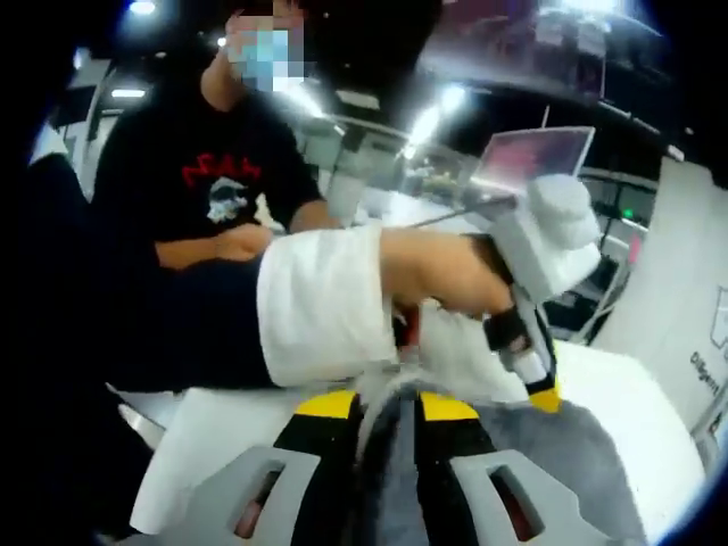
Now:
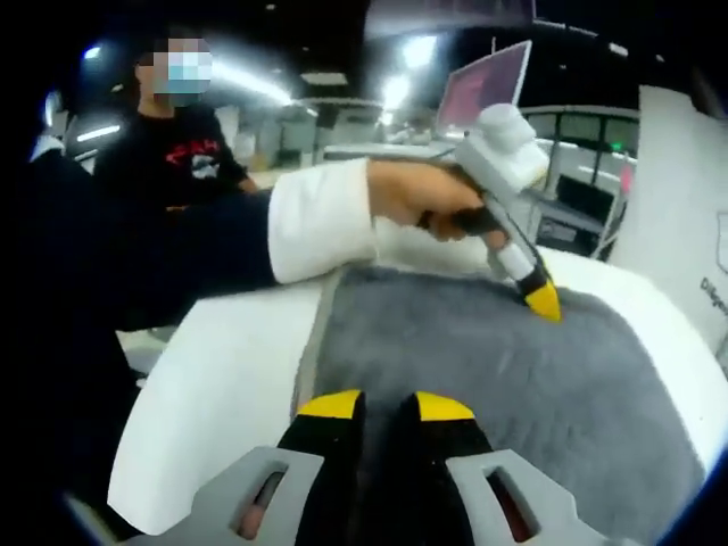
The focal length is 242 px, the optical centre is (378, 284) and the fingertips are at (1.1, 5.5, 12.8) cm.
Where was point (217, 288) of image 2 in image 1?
[212, 377]
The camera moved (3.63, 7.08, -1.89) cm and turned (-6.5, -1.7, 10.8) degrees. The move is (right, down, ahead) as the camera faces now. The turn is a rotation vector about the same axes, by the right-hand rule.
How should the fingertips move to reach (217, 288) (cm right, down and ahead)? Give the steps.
Match in image 1: (212, 377)
Lens distortion: too large to triangulate
Estimated depth ≈ 18.1 cm
Right of the camera ≈ -14.3 cm
Down from the camera ≈ 0.4 cm
Offset = (right, down, depth) - fingertips = (-14.3, 0.4, 18.1) - (1.1, 5.5, 12.8) = (-15.4, -5.1, 5.3) cm
Is that point where the fingertips would close? no
